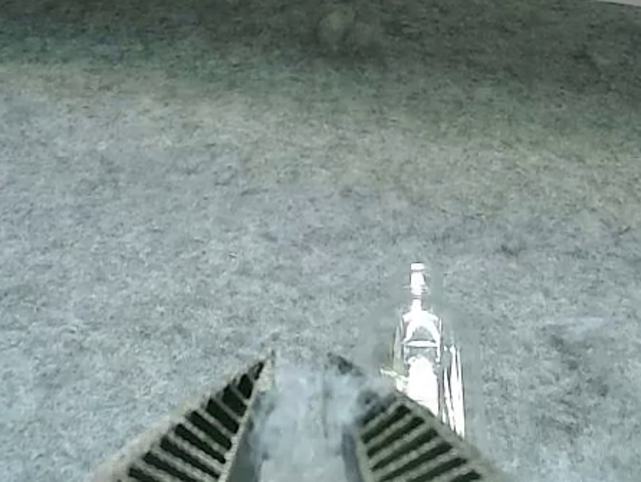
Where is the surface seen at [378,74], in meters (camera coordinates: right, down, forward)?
(0.032, -0.092, 0.363)

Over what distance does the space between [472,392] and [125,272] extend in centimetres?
14.3

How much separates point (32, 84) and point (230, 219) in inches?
5.42

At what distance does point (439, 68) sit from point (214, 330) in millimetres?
210

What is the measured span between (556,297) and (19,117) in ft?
0.857

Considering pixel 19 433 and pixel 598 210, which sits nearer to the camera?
pixel 19 433

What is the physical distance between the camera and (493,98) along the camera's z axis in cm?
35.7

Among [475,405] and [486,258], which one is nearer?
[475,405]

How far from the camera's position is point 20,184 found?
28.7 centimetres

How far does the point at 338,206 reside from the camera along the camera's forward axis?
29.5 cm

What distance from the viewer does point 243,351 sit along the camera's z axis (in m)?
0.241

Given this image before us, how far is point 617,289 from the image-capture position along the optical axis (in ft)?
0.905

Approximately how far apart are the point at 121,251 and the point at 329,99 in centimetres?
14.0

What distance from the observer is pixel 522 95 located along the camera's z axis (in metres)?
0.361

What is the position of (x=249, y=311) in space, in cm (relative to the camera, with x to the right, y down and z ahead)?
(-2.8, 2.8, 25.3)

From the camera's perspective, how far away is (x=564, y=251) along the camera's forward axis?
0.943 feet

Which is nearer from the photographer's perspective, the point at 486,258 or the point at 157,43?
the point at 486,258

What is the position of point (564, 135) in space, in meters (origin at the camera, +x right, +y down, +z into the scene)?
(0.126, -0.054, 0.340)

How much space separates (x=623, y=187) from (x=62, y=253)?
0.259 metres

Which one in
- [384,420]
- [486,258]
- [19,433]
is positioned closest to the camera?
[384,420]

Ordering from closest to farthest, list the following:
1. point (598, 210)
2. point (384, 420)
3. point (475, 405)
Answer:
point (384, 420)
point (475, 405)
point (598, 210)

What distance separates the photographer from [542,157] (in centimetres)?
32.8

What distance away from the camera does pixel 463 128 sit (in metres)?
0.338
